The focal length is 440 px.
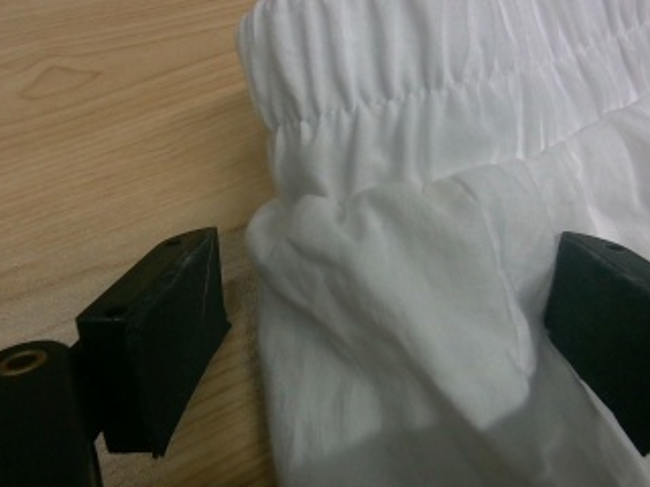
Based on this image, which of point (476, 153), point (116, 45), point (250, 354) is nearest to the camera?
point (250, 354)

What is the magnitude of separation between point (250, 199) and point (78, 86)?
67 mm

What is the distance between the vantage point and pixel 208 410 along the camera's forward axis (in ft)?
0.310

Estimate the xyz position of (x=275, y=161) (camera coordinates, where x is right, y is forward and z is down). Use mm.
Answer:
(-11, 104, -19)

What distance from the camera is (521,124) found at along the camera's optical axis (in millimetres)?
122

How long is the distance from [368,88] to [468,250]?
0.043 meters

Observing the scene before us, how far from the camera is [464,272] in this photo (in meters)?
0.095

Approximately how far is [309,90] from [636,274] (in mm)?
73

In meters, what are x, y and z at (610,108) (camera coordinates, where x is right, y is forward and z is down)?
(0.094, 0.141, -0.045)

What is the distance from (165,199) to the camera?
0.116 metres

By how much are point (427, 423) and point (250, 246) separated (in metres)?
0.052

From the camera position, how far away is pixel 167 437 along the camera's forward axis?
0.070 m

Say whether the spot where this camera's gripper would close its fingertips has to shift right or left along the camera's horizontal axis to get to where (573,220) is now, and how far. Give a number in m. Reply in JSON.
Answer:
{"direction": "right", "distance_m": 0.052}

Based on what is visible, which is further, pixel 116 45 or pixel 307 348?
pixel 116 45

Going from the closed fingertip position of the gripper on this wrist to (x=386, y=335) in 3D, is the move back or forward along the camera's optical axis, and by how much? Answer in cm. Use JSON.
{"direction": "back", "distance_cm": 2.2}

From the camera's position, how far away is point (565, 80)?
133 mm

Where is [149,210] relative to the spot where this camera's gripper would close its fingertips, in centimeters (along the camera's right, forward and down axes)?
(-6.0, 0.2, -1.6)

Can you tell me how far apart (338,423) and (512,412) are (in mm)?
35

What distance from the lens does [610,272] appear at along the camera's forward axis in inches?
3.00

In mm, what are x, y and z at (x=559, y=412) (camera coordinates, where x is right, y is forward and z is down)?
(48, 88, 35)

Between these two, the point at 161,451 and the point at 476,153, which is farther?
the point at 476,153

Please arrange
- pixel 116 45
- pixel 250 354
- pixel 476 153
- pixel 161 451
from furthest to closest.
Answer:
pixel 116 45 → pixel 476 153 → pixel 250 354 → pixel 161 451

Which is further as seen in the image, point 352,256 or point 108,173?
point 108,173

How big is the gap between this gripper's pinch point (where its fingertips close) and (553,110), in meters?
0.074

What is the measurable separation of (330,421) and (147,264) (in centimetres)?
4.6

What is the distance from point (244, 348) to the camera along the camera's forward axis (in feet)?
0.289

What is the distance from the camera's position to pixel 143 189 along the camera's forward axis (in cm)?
11.7
